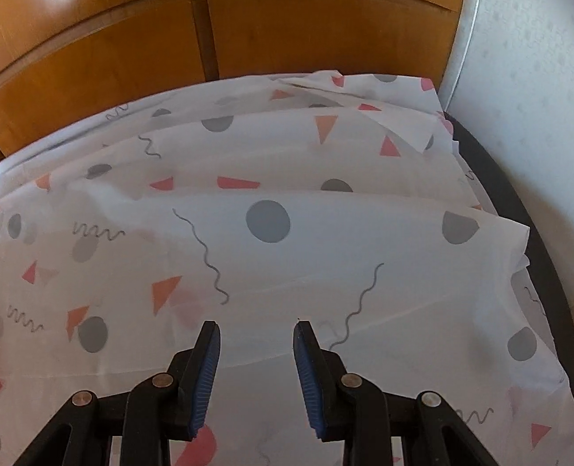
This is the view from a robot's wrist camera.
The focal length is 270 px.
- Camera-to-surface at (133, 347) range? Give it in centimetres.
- 15.8 cm
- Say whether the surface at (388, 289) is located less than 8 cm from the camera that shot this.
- no
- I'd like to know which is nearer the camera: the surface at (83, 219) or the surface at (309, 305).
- the surface at (309, 305)
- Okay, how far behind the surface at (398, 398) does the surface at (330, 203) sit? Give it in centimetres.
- 11.0 cm
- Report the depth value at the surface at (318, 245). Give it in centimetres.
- 18.6 cm
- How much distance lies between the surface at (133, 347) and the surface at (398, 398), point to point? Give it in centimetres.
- 17.2 cm
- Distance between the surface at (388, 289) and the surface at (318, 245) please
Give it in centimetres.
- 6.0 cm
